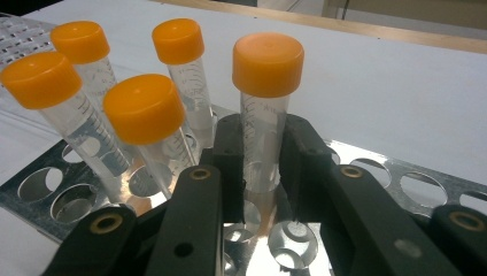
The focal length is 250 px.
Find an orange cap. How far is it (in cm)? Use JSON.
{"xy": [268, 52], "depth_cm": 6.4}
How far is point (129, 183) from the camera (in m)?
0.117
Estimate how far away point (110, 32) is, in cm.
40.3
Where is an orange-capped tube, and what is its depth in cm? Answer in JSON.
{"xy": [142, 106], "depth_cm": 6.5}
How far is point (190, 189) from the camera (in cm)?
6.7
